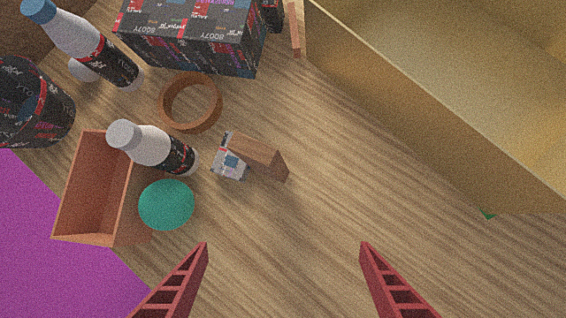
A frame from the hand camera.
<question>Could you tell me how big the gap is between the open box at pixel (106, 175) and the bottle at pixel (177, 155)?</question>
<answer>0.2 in</answer>
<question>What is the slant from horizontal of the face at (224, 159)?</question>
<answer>0 deg</answer>
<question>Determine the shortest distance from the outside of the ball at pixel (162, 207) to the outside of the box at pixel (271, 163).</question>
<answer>3.3 in</answer>
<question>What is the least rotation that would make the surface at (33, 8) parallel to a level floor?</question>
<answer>1 deg</answer>
